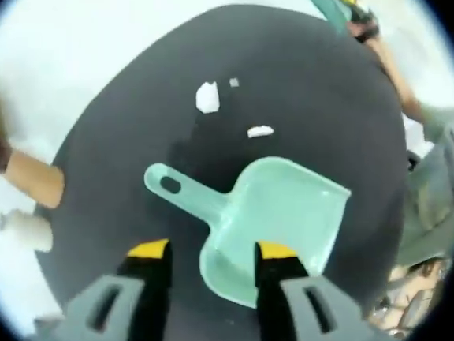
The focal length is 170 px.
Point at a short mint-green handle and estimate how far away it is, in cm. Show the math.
Pixel: (202, 201)
Edge pixels: (176, 205), (192, 180)
Span in the image = sqrt((192 - 176)^2 + (205 - 180)^2) = 30 px
True span: about 2.8 cm
Depth = focal length * true span / span in the image = 170 * 2.8 / 30 = 15.9 cm
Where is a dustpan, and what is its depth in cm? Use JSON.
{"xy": [280, 203], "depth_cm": 15.4}
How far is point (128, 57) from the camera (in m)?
0.355
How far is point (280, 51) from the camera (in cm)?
25.8
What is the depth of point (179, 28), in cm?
40.6
